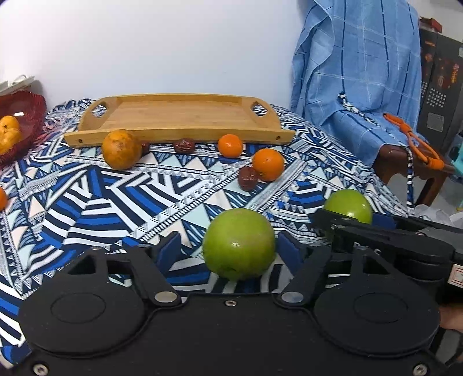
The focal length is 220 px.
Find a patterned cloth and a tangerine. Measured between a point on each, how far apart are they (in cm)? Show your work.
Patterned cloth: pixel (68, 204), depth ≈ 19.0 cm
Tangerine: pixel (267, 161), depth ≈ 25.0 cm
Difference across the image ≈ 23.0 cm
Depth difference = 25.0 − 19.0 = 6.0 cm
Total distance = √(difference across the image² + depth difference²) = √(23.0² + 6.0²) = 23.8 cm
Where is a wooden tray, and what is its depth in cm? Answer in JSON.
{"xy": [158, 118], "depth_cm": 38.1}
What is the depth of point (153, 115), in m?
0.393
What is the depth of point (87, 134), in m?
0.266
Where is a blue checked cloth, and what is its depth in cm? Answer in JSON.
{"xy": [357, 64], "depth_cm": 59.1}
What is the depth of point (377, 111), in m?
0.664
